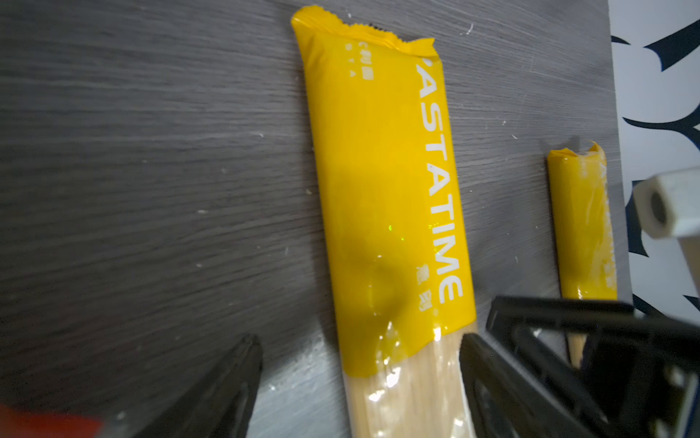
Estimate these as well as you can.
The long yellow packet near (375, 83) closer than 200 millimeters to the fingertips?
yes

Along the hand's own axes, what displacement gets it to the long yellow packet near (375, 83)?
9 millimeters to the right; 86 millimeters up; 65 millimeters forward

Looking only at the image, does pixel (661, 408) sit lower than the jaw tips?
yes

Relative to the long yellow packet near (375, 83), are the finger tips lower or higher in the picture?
lower

